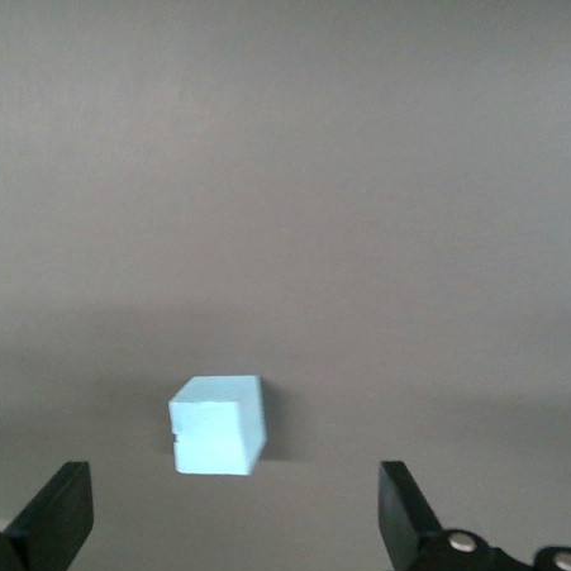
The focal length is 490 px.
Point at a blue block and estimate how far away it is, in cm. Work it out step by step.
Location: (217, 412)
Edge pixels: (217, 376), (217, 474)
Span in the image = 474 - 376 = 98 px
Real span ≈ 7.9 cm
Depth = focal length * real span / span in the image = 490 * 7.9 / 98 = 39.5 cm
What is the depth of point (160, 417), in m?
0.44
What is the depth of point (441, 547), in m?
0.10
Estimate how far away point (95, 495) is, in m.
0.47
